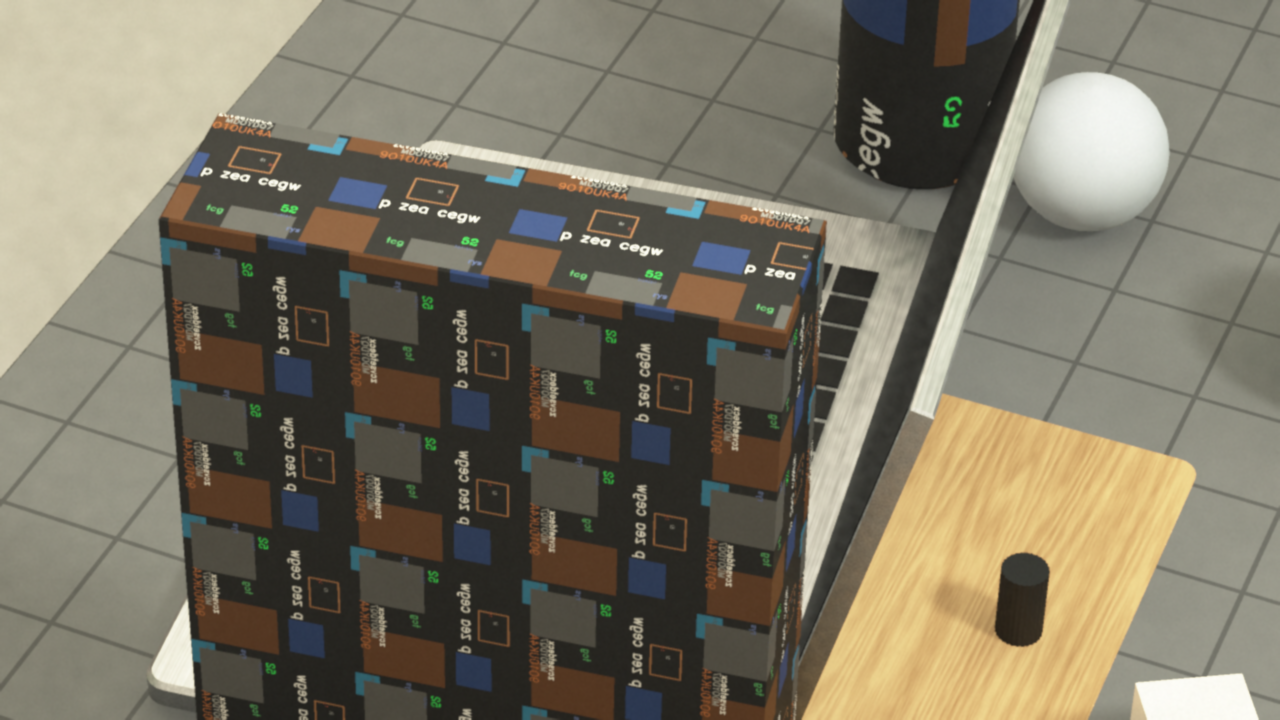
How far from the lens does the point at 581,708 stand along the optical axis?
4.148 ft

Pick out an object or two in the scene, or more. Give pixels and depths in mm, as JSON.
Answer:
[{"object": "ball", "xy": [1092, 152], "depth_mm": 1597}]

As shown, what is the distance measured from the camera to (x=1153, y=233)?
1642 millimetres

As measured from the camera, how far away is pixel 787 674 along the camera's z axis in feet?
4.203

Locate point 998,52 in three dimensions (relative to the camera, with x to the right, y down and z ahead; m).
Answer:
(0.146, -0.125, 1.622)

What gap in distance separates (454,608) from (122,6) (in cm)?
198.1

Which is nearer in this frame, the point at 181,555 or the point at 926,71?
the point at 181,555

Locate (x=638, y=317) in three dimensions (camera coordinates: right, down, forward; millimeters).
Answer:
(0, -12, 1153)

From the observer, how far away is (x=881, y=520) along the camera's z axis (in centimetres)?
127.3

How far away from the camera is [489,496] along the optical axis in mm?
1215

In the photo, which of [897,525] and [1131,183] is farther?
[1131,183]

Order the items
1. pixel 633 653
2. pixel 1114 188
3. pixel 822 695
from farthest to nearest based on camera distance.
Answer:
pixel 1114 188, pixel 822 695, pixel 633 653

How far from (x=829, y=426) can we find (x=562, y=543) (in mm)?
326

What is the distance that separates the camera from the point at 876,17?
1.607 metres

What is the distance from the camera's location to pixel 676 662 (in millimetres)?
1240

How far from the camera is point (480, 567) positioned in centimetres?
123.5

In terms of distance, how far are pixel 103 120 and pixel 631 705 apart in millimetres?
1865

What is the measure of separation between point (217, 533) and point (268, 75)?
49.1 centimetres
